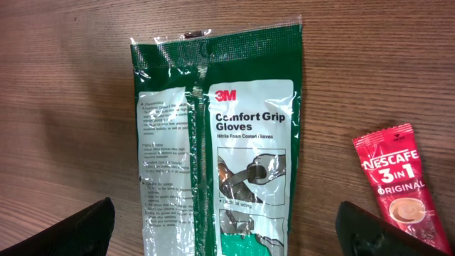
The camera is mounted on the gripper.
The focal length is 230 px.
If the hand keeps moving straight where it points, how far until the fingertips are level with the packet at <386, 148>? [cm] 5.3 cm
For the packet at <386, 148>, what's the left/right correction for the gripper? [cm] Right: 10.0 cm
